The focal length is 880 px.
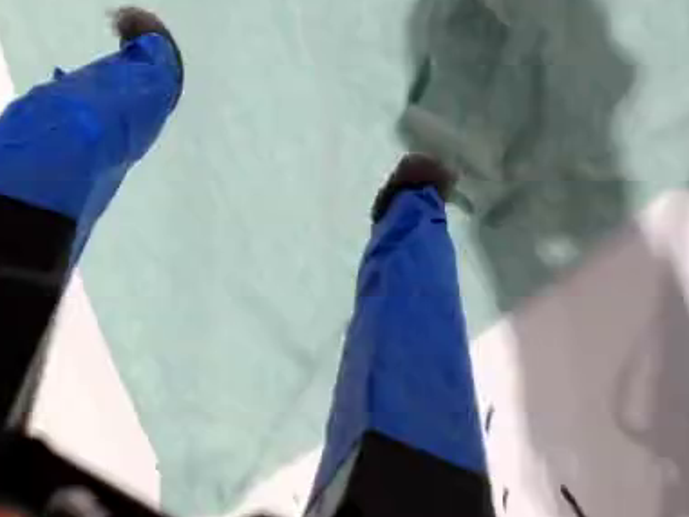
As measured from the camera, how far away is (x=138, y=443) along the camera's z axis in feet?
1.341

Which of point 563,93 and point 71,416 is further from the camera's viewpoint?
point 71,416

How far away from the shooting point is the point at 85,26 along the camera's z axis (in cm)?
35.3

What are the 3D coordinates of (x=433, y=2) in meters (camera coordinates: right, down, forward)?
(0.029, -0.084, 0.287)

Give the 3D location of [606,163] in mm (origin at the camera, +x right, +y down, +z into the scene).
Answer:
(83, -30, 279)

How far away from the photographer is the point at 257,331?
36.0 centimetres

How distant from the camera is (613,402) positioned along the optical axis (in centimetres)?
30.5

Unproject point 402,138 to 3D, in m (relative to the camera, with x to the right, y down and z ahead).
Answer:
(0.020, -0.042, 0.306)

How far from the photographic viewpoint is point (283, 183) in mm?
333

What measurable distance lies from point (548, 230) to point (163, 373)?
0.184 meters

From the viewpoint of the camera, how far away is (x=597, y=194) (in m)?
0.284

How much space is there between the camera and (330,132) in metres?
0.319

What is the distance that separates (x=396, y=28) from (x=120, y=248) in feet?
0.516

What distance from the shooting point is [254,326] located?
36.0cm

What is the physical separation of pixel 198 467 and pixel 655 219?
227 mm

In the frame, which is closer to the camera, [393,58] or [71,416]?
[393,58]

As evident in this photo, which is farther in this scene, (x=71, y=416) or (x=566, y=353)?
(x=71, y=416)

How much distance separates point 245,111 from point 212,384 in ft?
0.394

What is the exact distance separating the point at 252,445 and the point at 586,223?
0.176 m

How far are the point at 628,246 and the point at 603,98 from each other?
0.163 ft

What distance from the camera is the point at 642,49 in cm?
26.3
